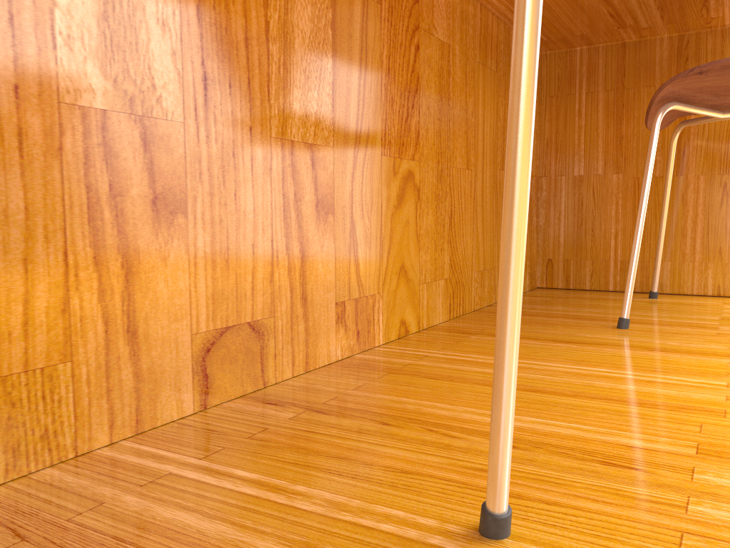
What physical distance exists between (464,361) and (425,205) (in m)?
0.30

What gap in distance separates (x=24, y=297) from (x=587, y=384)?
1.72 feet

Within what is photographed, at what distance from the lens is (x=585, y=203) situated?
146 centimetres

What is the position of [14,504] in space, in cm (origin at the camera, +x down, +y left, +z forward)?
(14, 22, 39)

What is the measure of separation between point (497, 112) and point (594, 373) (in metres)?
0.69

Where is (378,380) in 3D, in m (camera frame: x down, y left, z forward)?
(0.11, -0.01, 0.68)

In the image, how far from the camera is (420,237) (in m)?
0.96

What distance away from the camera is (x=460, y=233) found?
3.60ft

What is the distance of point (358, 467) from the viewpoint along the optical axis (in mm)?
446

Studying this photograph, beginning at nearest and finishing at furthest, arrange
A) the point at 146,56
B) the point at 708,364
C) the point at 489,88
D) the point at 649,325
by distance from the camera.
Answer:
the point at 146,56 < the point at 708,364 < the point at 649,325 < the point at 489,88

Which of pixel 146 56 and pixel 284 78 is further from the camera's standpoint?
pixel 284 78

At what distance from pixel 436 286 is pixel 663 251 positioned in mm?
657

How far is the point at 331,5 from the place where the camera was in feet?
2.41

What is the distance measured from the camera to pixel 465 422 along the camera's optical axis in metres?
0.54

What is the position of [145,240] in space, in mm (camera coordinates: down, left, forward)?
(-27, 179, 515)

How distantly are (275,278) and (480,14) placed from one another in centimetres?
74

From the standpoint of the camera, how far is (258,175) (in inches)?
24.9

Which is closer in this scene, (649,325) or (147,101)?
(147,101)

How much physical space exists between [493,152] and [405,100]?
0.38 m

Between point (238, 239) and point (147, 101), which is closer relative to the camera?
point (147, 101)

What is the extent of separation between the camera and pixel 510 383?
320mm

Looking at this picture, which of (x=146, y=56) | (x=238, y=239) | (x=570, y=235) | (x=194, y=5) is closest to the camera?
(x=146, y=56)

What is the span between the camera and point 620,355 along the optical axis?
791 millimetres
